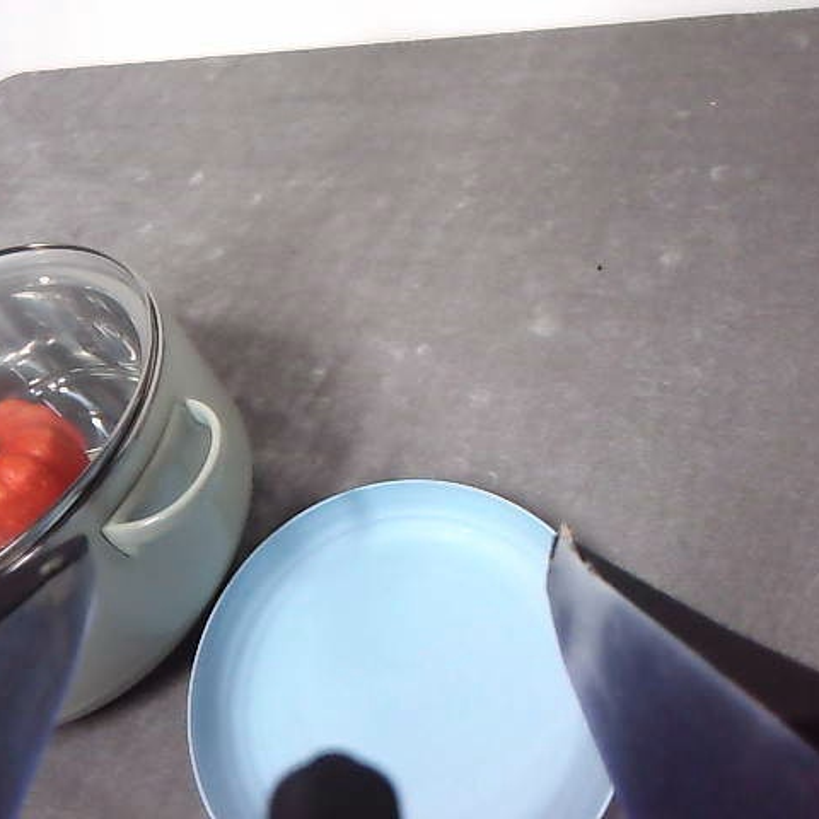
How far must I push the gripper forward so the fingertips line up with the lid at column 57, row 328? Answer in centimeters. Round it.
approximately 33 centimeters
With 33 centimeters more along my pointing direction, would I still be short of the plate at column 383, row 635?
no
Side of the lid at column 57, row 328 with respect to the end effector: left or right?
left
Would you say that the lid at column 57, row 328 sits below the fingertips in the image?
no
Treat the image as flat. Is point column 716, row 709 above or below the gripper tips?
below
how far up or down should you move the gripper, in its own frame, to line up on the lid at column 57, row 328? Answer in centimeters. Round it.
down 5 centimeters
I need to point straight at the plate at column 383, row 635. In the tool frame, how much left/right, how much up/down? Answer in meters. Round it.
right 0.03 meters and down 0.17 meters
